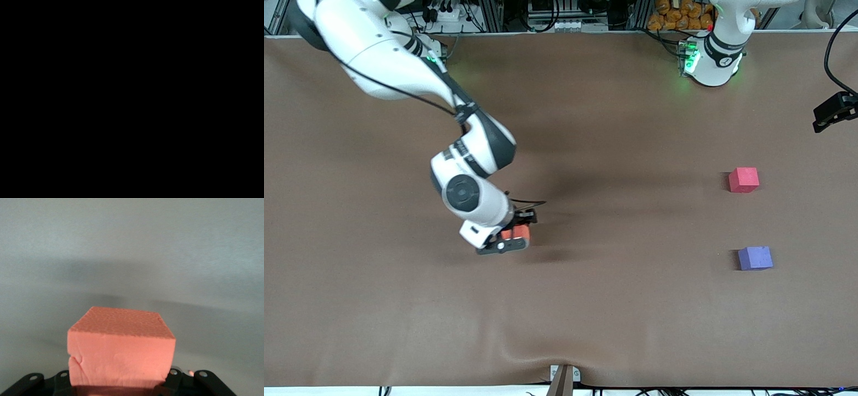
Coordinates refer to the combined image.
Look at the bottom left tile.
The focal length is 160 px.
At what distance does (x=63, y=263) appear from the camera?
0.235 meters

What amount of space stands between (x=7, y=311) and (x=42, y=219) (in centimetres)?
16.5

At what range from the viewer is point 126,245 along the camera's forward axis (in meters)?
0.217

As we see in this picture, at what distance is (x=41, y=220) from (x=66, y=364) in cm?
23.0

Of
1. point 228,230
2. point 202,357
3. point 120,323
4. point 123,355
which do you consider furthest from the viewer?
point 202,357

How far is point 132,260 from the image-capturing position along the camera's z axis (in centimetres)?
22.0

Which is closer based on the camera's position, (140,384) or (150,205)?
(140,384)

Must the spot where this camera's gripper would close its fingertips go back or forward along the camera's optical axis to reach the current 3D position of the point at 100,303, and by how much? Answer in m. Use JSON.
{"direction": "forward", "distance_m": 0.076}

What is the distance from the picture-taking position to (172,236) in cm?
20.7

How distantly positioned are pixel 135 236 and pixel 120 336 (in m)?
0.161

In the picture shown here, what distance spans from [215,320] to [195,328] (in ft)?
0.091

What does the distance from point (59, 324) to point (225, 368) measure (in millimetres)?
263

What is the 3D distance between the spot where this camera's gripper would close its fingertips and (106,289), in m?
0.104

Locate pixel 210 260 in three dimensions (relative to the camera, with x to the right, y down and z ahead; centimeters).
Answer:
(10.0, -4.8, 20.6)

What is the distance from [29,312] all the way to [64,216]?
0.164m

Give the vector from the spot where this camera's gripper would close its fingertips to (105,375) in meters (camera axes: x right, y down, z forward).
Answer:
(-0.005, -0.014, -0.071)

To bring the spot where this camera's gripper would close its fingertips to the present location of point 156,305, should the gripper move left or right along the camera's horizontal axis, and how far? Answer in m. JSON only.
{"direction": "right", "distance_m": 0.044}

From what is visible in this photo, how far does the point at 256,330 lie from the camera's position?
21.6 cm

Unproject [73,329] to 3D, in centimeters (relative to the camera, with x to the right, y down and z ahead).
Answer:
(-3.4, 1.8, 9.1)

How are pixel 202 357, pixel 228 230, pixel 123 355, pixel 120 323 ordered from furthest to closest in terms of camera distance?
pixel 202 357, pixel 228 230, pixel 120 323, pixel 123 355

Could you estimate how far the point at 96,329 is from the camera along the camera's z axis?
0.315 feet

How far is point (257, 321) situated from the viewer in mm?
213

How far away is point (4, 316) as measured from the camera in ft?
0.892

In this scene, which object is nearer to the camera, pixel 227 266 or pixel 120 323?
pixel 120 323

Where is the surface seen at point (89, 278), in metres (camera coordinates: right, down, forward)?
(-0.064, -0.028, 0.235)

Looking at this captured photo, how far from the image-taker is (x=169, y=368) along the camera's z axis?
96 mm

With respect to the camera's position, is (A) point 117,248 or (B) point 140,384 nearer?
(B) point 140,384
